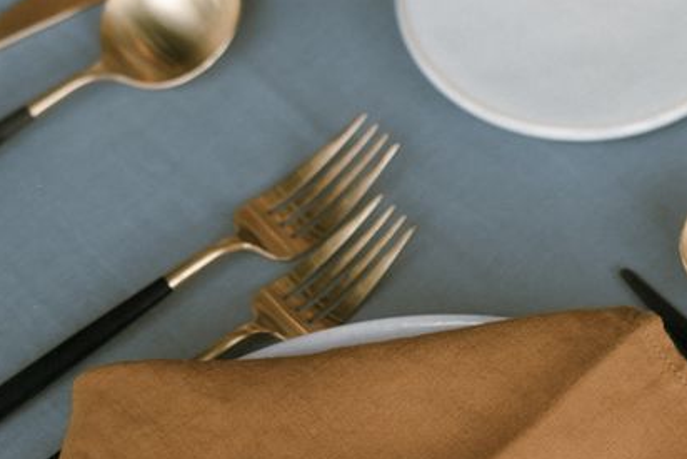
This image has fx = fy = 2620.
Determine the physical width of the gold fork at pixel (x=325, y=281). 2.5 centimetres.
